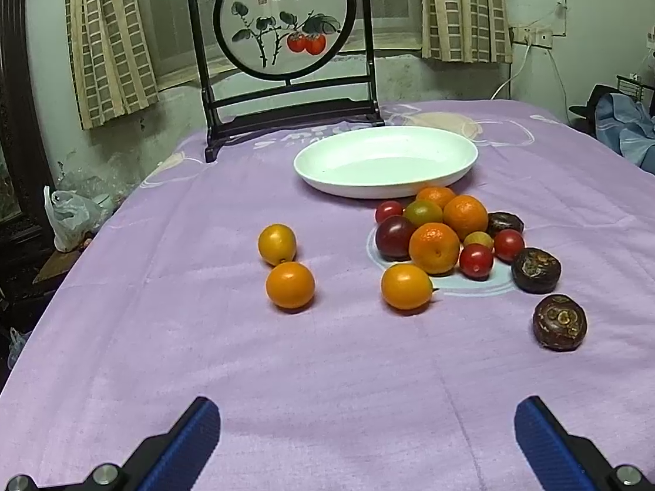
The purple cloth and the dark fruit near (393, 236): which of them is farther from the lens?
That would be the dark fruit.
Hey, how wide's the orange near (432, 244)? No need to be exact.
Looks like 43 mm.
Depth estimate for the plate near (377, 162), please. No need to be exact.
About 517 mm.
